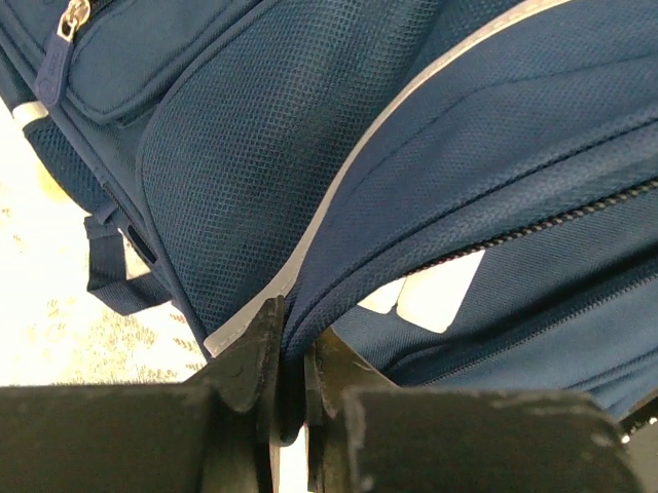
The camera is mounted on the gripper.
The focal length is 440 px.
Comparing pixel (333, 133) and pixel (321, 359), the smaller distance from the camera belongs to pixel (321, 359).
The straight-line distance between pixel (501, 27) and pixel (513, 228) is 6 cm.
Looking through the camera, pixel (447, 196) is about 9 cm away.
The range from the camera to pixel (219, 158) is 15 cm.
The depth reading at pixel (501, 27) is 11 cm.
